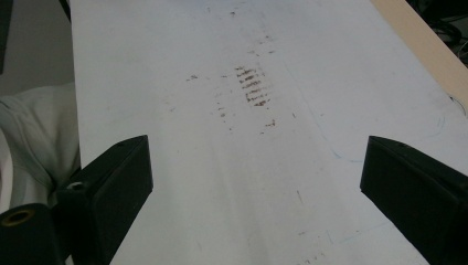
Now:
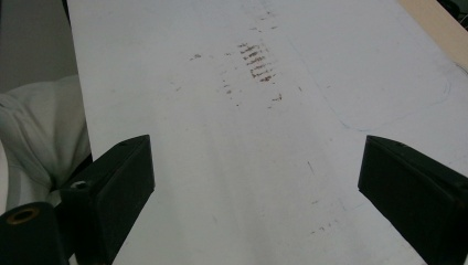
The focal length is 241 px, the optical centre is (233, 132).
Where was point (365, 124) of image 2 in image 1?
[357, 154]
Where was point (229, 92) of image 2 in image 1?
[222, 115]
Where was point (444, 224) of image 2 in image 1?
on the gripper
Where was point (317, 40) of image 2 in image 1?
[313, 66]
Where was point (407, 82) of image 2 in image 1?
[402, 113]
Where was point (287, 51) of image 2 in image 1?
[283, 76]
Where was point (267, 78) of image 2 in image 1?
[262, 103]
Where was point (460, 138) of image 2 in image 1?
hidden
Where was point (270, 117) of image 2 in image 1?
[262, 143]
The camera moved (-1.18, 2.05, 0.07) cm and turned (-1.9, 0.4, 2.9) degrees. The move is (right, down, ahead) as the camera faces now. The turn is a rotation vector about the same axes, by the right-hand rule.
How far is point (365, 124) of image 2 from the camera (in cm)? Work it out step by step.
Same point in image 1: (357, 154)
Lens distortion: small
With the camera's turn undone = (357, 154) rotated by (1.9, -0.4, -2.9) degrees = (355, 140)
Shift in y = 140 - 124 = 16 px
Pixels from centre = 140 - 132 = 8 px
Depth = (focal length × move down - pixels from centre × move ahead) / shift = (241 × 2.05 - 8 × 0.07) / 16 = (494.05 - 0.56) / 16 = 493.49 / 16 = 30.8 cm
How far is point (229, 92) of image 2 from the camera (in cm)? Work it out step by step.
Same point in image 1: (222, 115)
Lens distortion: small
With the camera's turn undone = (222, 115) rotated by (1.9, -0.4, -2.9) degrees = (219, 108)
Shift in y = 108 - 92 = 16 px
Pixels from centre = 108 - 132 = -24 px
Depth = (focal length × move down - pixels from centre × move ahead) / shift = (241 × 2.05 - (-24) × 0.07) / 16 = (494.05 - (-1.68)) / 16 = 495.73 / 16 = 31.0 cm
